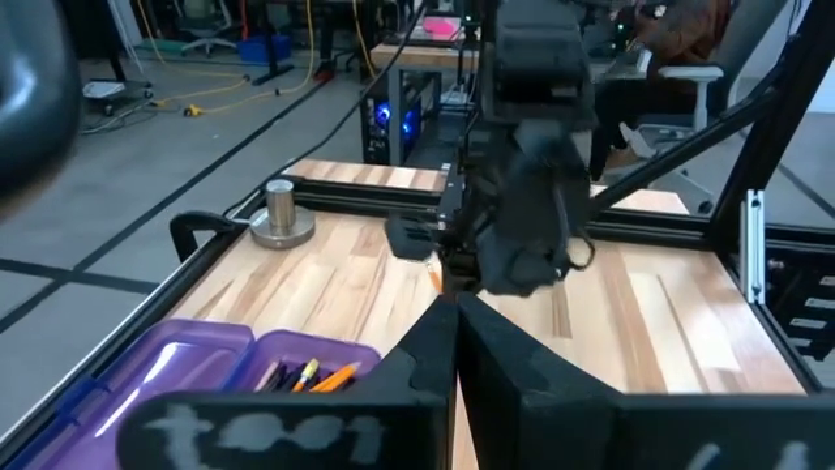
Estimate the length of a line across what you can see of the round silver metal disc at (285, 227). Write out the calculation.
Physical size ≈ 9.3 cm
Endpoints: (249, 229), (313, 227)
Size in the image = √((313 - 249)² + (229 - 227)²) = 64 px
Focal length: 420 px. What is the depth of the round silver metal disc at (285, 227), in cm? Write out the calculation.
Distance = focal length · physical size / size in the image = 420 · 9.3 / 64 = 61.0 cm
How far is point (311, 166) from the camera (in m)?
0.839
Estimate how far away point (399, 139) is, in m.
2.127
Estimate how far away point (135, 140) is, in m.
3.028
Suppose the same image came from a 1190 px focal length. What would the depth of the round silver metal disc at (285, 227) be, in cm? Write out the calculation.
Distance = focal length · physical size / size in the image = 1190 · 9.3 / 64 = 172.9 cm
